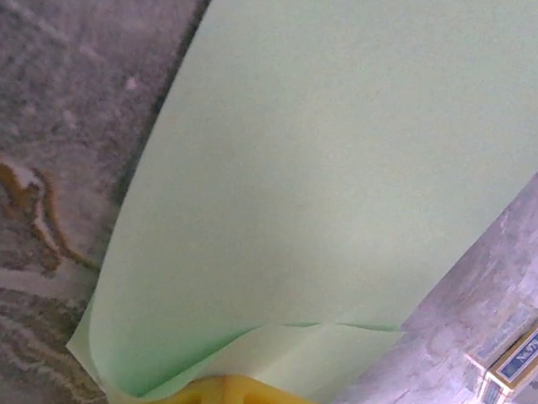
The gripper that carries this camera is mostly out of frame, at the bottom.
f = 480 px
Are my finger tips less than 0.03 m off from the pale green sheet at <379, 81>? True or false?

false

